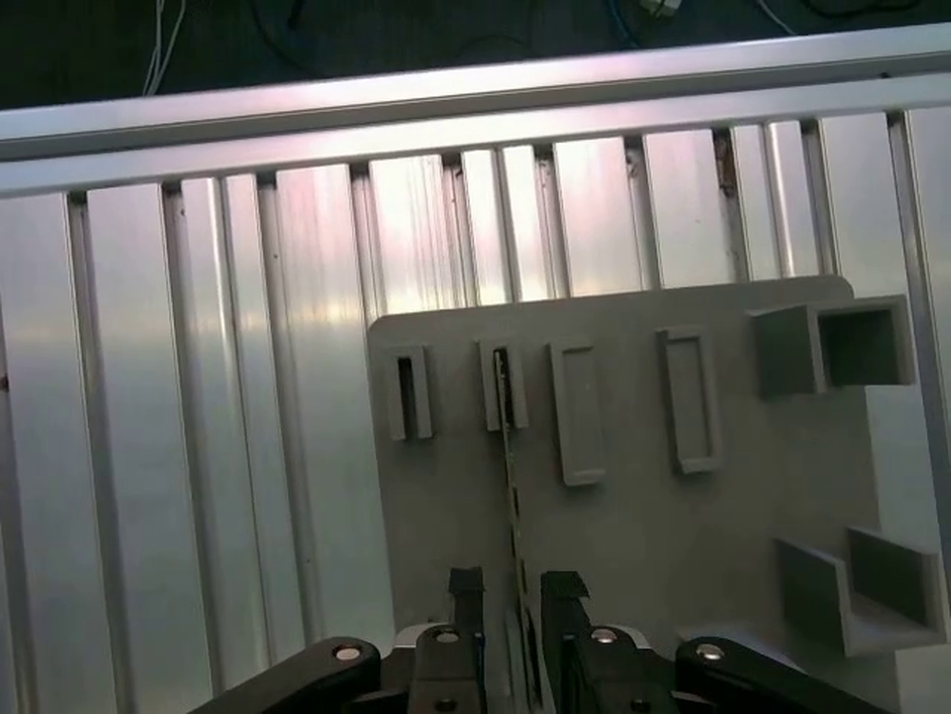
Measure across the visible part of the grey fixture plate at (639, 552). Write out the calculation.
True size ≈ 20.5 cm
Edge pixels: (387, 534), (874, 488)
Size in pixels = √((874 − 387)² + (534 − 488)²) = 489 px
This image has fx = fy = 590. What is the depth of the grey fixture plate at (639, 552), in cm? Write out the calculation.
Depth = focal length × true size ÷ size in pixels = 590 × 20.5 ÷ 489 = 24.7 cm
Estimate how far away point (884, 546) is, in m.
0.225
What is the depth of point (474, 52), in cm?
108.0
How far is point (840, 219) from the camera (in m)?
0.257
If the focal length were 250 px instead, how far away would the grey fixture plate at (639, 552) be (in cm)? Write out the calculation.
Depth = focal length × true size ÷ size in pixels = 250 × 20.5 ÷ 489 = 10.5 cm
